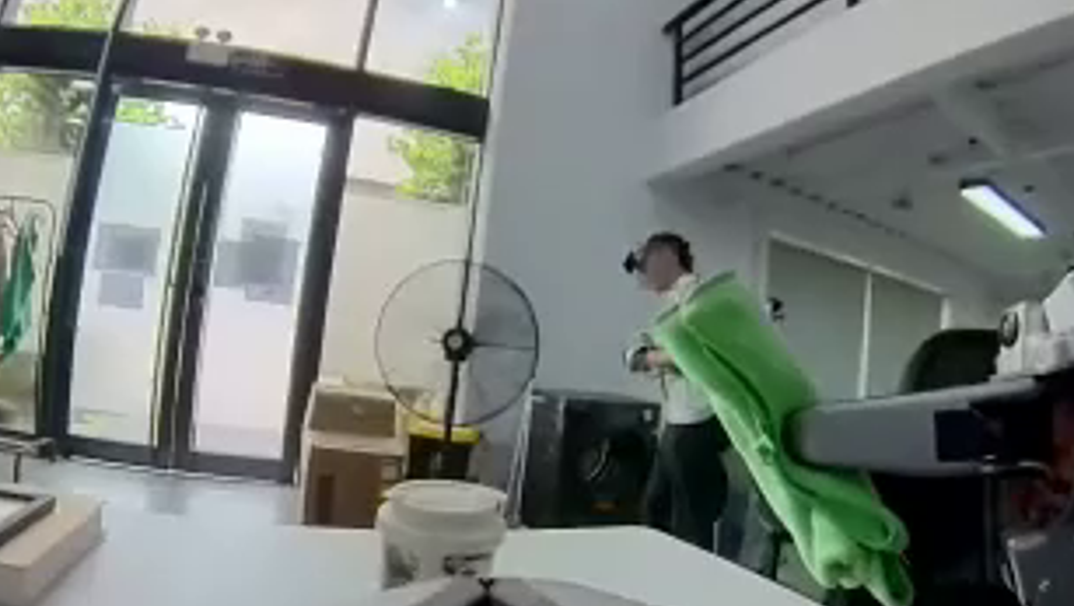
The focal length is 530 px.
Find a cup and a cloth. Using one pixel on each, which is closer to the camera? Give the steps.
Cup: at (442, 530), depth: about 32.3 cm
Cloth: at (778, 439), depth: about 20.2 cm
Depths: 20.2 < 32.3
Closer: cloth
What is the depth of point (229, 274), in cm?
311.0
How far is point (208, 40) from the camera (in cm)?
300.8
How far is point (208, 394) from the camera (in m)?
3.081
